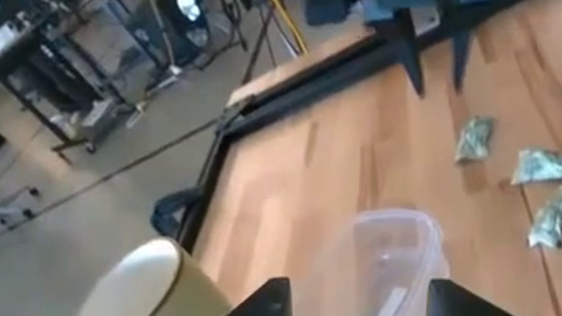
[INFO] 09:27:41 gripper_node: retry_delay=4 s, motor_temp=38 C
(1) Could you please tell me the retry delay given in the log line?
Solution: The retry delay is 4 s.
(2) How far does the TCP still need to travel forward to reach the level of the bin at (374, 311)? Answer in a sentence.
Solution: Moving straight along its axis, the tool tip reaches the level of the bin at (374, 311) after 25.0 centimetres.
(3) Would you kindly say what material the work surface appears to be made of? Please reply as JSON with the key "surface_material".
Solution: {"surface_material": "wood"}
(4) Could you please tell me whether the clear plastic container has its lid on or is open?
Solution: The clear plastic container is open.
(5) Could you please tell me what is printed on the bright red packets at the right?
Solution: The packets are green and silvery, not red.
